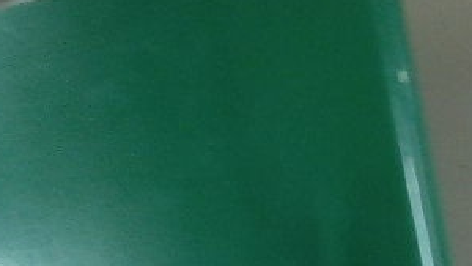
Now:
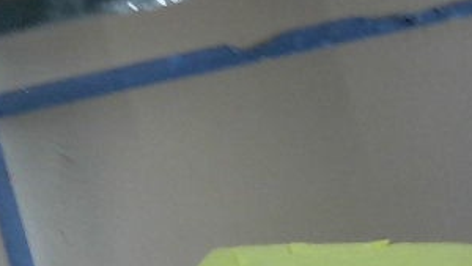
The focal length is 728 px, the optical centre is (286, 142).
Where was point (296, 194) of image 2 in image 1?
out of view
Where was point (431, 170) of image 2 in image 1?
out of view
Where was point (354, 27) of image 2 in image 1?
out of view
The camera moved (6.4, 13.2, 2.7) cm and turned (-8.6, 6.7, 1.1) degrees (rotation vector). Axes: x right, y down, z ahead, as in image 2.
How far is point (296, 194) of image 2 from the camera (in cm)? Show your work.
In image 1: out of view, so can't triangulate
Estimated depth ≈ 30.8 cm
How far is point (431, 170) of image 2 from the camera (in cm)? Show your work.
In image 1: out of view, so can't triangulate
Estimated depth ≈ 30.7 cm
